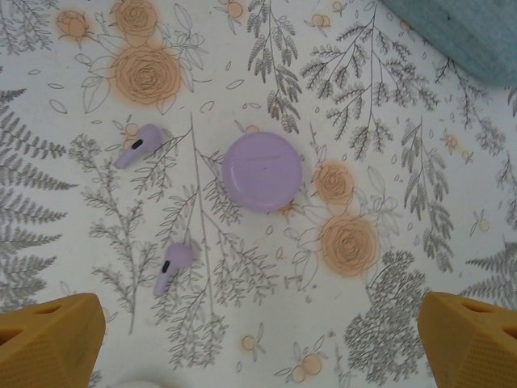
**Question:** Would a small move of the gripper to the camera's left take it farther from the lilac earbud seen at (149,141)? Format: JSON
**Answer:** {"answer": "no"}

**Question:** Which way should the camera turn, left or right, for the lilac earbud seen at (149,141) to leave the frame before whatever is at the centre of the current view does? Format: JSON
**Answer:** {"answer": "right"}

